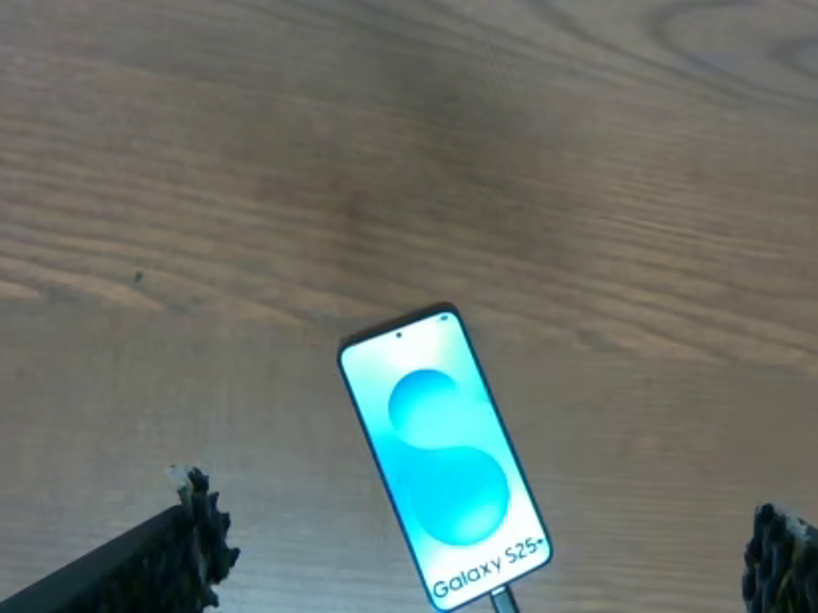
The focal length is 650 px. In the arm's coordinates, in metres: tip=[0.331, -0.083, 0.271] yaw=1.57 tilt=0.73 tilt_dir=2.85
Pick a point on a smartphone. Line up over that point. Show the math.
Smartphone: pixel (454, 480)
Going straight down, the gripper lands at: (359, 497)
Gap right in the picture ≈ 0.052 m
Gap up in the picture ≈ 0.009 m
Picture right, in the arm's axes = (cos(yaw), sin(yaw)) = (cos(1.57), sin(1.57)) = (0.001, 1.000)
Picture up, in the arm's axes = (-sin(yaw), cos(yaw)) = (-1.000, 0.001)
Move = gap right × picture right + gap up × picture up = 0.052 × (0.001, 1.000) + 0.009 × (-1.000, 0.001) = (-0.009, 0.052) m
Goal = tip + move = (0.331, -0.083) + (-0.009, 0.052) = (0.322, -0.031) m
Length of the move = √((-0.009)² + 0.052²) = 0.053 m
Lined up to begin with (within 0.02 m)? 0.053 ≥ 0.02, so no
